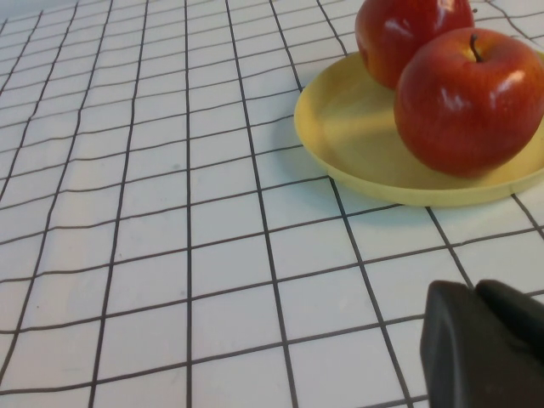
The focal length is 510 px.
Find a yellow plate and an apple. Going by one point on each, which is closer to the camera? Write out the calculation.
Yellow plate: at (344, 121), depth ≈ 37.3 cm
Apple: at (469, 98), depth ≈ 25.8 cm
Comparison: 25.8 < 37.3
Closer: apple
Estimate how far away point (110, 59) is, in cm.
53.6
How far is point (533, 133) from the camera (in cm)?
27.1
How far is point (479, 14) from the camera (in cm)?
45.9
